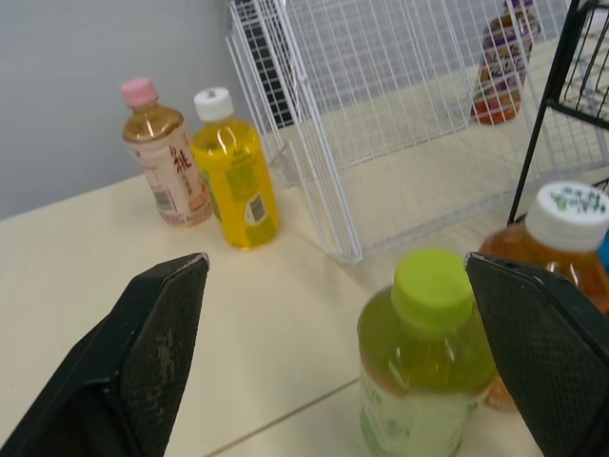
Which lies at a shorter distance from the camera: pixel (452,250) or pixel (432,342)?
Pixel (432,342)
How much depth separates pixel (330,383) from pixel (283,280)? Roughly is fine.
Approximately 0.08 m
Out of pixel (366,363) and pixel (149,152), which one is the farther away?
Pixel (149,152)
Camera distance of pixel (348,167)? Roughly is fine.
Approximately 0.48 m
